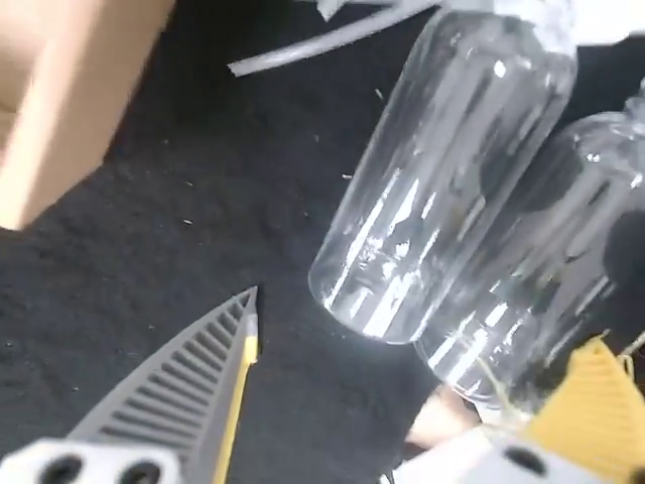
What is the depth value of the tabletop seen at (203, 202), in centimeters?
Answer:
17 centimetres
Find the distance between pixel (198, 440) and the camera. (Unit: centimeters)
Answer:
8 centimetres
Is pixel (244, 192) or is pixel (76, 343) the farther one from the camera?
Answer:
Pixel (76, 343)
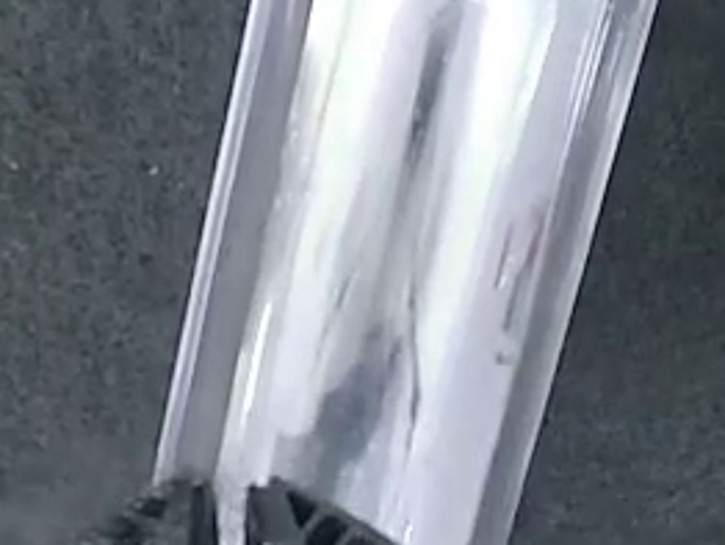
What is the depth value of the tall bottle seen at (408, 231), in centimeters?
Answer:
14 centimetres
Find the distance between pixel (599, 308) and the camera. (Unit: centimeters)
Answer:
17 centimetres
